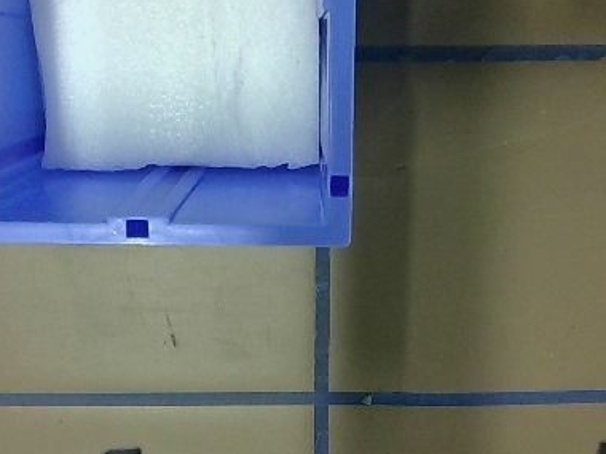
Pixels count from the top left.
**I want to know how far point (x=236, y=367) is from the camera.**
51.8 centimetres.

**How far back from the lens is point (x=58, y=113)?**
44.0 centimetres.

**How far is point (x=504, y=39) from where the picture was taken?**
46.2 centimetres.

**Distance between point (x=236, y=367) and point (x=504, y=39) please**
28.2 centimetres.

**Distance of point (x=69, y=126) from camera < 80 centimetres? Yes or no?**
Yes.

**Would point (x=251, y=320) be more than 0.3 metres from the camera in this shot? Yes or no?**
Yes.

